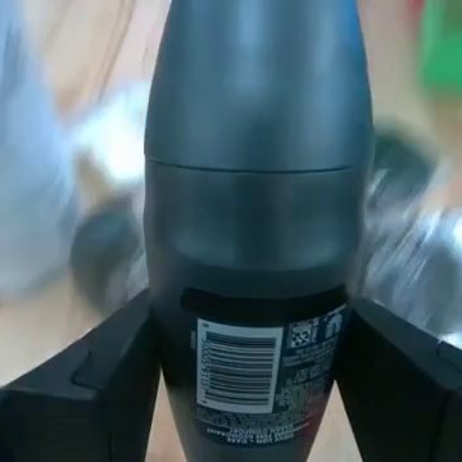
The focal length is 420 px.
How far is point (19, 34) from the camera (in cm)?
17.4
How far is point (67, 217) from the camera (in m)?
0.253
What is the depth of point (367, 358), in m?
0.080
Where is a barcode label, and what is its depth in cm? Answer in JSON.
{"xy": [238, 350], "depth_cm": 7.8}
